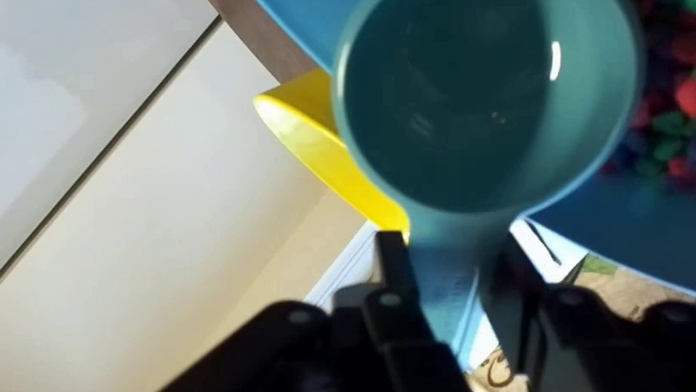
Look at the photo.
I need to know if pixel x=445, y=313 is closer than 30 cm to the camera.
yes
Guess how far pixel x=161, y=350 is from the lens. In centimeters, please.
200.9 cm
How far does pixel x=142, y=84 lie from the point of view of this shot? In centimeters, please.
180.6 cm
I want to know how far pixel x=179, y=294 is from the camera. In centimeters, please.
199.1 cm
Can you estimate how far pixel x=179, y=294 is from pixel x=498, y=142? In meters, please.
1.956 m
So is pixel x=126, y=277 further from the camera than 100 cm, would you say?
yes
